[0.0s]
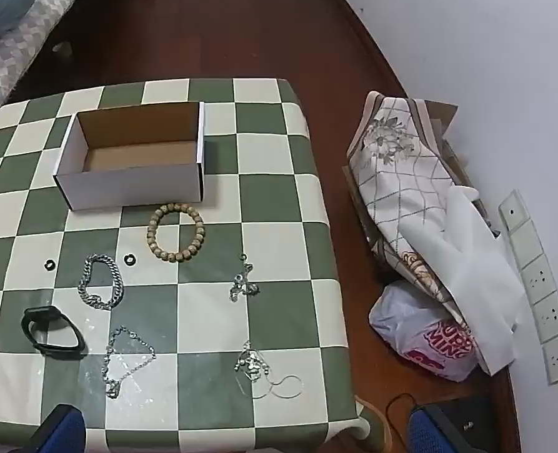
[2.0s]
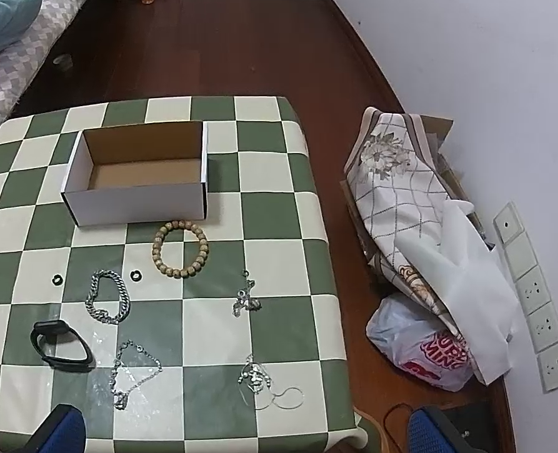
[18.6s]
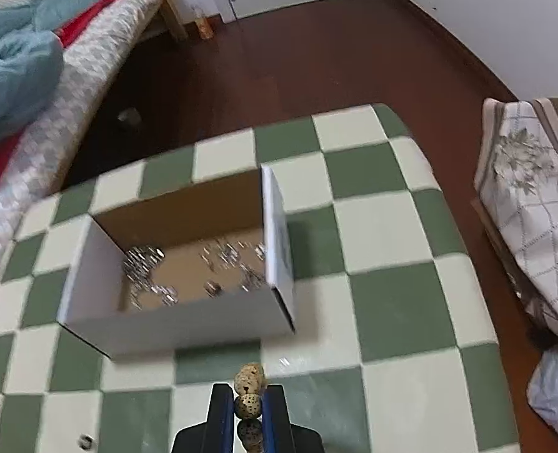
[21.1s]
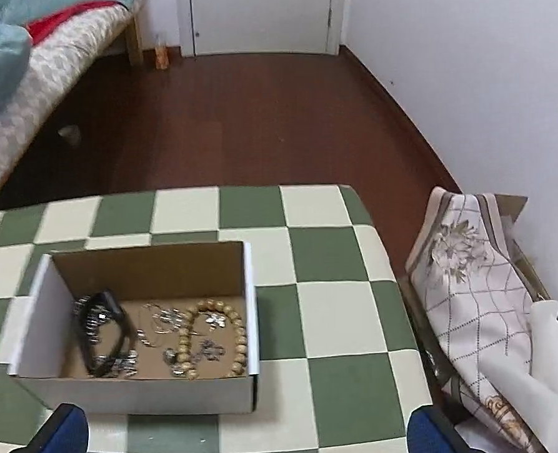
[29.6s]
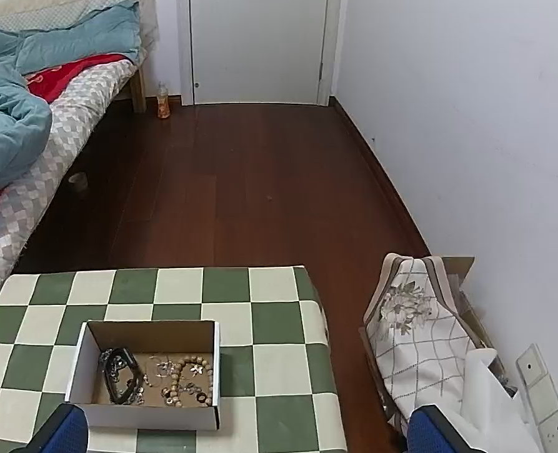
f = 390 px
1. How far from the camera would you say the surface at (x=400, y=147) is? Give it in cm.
154.3
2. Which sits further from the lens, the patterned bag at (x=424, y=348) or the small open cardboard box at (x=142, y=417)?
patterned bag
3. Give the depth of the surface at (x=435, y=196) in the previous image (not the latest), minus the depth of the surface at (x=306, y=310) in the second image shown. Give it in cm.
29.9
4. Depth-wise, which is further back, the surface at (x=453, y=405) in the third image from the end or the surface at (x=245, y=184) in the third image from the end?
surface at (x=245, y=184) in the third image from the end
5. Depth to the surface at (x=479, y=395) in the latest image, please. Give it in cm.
64.3
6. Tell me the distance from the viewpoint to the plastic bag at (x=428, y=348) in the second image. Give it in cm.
75.4
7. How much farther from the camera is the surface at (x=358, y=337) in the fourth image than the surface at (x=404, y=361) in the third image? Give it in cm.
7.7
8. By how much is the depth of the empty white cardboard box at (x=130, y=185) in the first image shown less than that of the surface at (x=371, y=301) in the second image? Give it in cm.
54.0
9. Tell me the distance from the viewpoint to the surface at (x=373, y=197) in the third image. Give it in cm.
36.7
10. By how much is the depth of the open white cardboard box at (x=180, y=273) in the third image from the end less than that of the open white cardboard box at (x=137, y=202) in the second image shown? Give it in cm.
9.6
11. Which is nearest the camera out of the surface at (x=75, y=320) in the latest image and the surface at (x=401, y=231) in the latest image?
surface at (x=75, y=320) in the latest image
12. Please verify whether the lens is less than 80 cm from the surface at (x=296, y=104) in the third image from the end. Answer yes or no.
no
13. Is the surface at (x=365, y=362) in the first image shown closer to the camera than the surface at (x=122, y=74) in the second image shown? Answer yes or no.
yes
